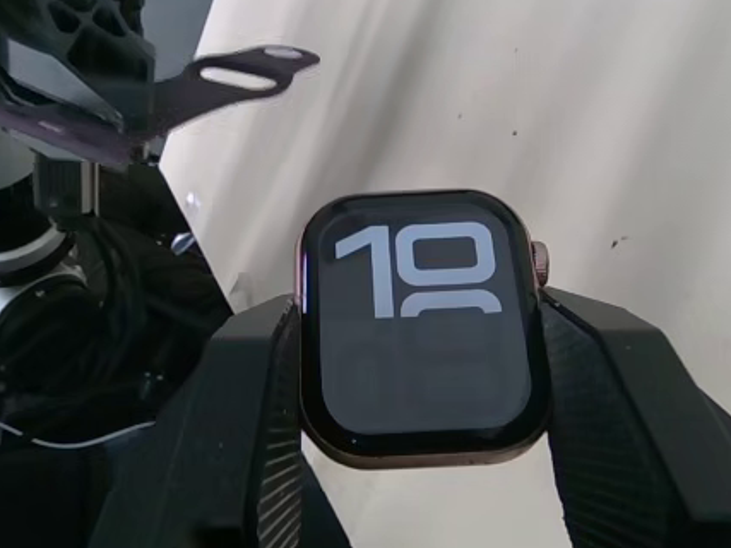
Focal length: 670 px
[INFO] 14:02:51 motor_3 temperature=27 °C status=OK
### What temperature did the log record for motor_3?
The log recorded a temperature of 27 °C for motor_3.

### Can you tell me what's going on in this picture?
A smartwatch with a dark screen is held between two black gripper fingers above a pale surface, with dark equipment and cables off to the left.

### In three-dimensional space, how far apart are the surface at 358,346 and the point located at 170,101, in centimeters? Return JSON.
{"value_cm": 6.5}

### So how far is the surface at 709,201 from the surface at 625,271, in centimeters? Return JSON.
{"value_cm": 2.7}

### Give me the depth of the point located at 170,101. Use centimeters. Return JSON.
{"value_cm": 12.6}

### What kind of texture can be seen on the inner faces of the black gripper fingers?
Fine parallel ridges

